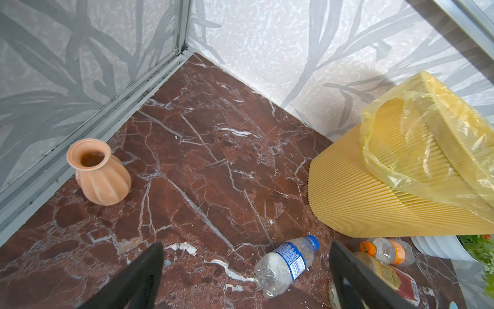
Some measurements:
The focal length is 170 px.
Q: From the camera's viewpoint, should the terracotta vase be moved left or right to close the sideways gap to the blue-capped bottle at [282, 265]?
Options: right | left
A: right
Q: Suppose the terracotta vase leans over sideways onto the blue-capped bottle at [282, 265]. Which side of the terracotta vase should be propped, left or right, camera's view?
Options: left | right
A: right
